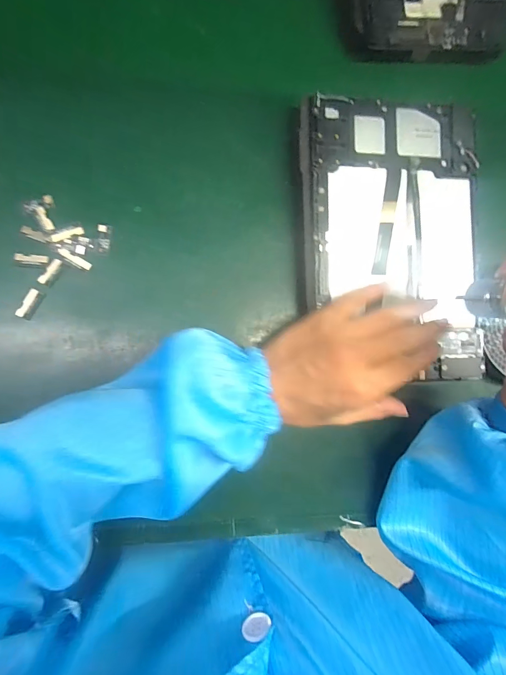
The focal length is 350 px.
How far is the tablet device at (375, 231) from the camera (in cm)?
29.8
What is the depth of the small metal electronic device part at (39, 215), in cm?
28.5
